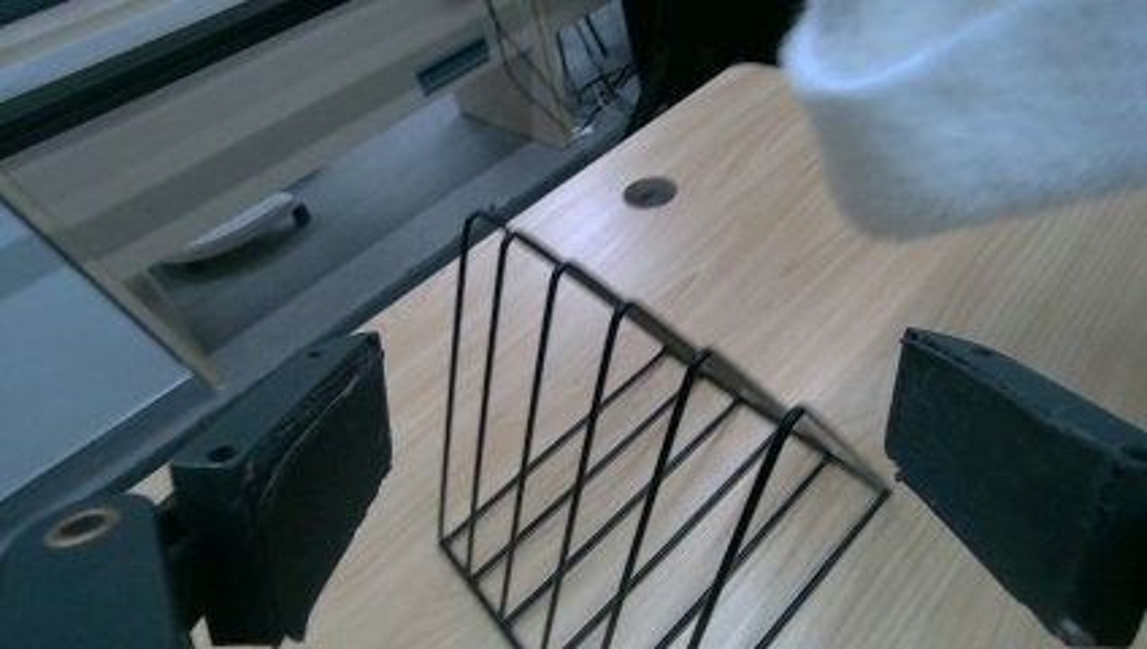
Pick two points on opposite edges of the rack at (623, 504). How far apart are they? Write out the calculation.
Physical size ≈ 25.2 cm
Edge pixels: (449, 395), (796, 609)
Size in pixels = √((796 − 449)² + (609 − 395)²) = 408 px
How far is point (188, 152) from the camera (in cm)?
115.7
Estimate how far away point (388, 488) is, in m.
0.372
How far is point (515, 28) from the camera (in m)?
1.519
